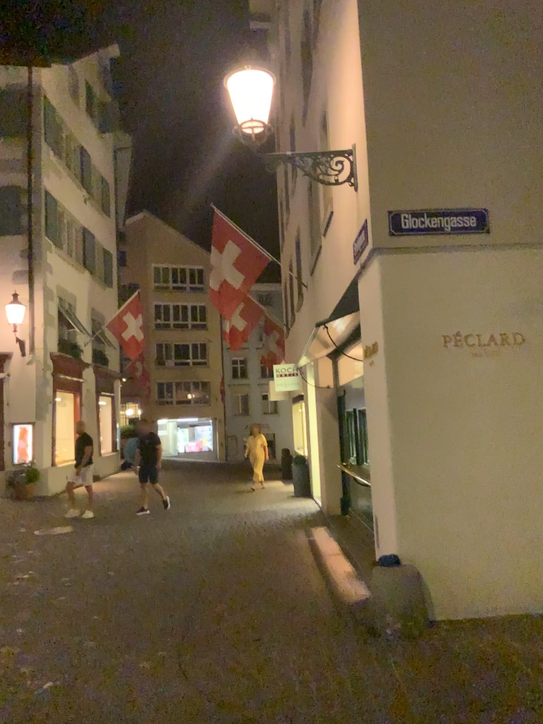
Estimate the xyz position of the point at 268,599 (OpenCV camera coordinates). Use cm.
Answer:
(-1, 202, 497)

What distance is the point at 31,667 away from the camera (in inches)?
158

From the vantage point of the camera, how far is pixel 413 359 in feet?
16.3

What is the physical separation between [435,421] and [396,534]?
0.99 metres

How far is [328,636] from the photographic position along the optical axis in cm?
431

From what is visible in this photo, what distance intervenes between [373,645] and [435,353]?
7.35 feet

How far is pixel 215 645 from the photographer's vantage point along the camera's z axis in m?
4.31

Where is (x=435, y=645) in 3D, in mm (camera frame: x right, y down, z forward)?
(1135, 1997, 4148)

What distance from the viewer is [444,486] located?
4812 millimetres

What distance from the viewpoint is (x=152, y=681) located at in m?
3.89

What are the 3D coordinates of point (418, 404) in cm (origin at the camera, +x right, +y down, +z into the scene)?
(120, 41, 489)

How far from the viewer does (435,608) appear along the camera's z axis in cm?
493

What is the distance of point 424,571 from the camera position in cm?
492

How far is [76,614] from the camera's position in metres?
4.83
